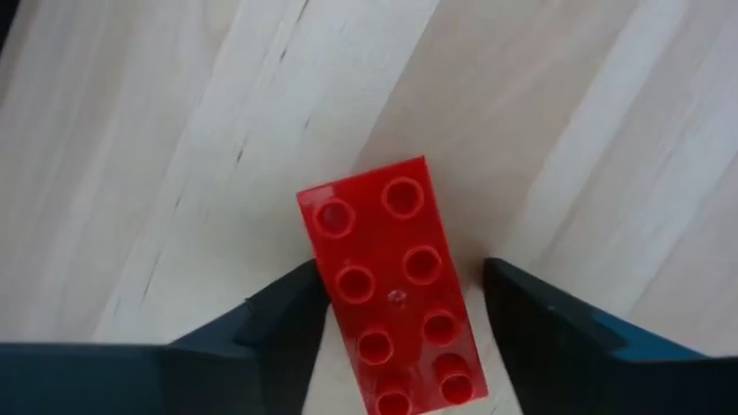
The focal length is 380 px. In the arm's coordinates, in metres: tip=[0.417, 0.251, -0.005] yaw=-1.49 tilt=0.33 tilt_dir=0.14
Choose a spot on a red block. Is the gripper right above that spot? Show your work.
Red block: pixel (393, 287)
Where the gripper would land: (406, 276)
Gap right in the image ≈ -0.005 m
Gap up in the image ≈ 0.002 m
Image right, in the arm's axes = (cos(yaw), sin(yaw)) = (cos(-1.49), sin(-1.49)) = (0.081, -0.997)
Image up, in the arm's axes = (-sin(yaw), cos(yaw)) = (0.997, 0.081)
Move = gap right * image right + gap up * image up = -0.005 * (0.081, -0.997) + 0.002 * (0.997, 0.081) = (0.002, 0.005) m
New position = tip + move = (0.417, 0.251) + (0.002, 0.005) = (0.419, 0.256) m
Distance to move = sqrt(0.002^2 + 0.005^2) = 0.005 m
Lined up (within 0.02 m)? 0.005 < 0.02, so yes
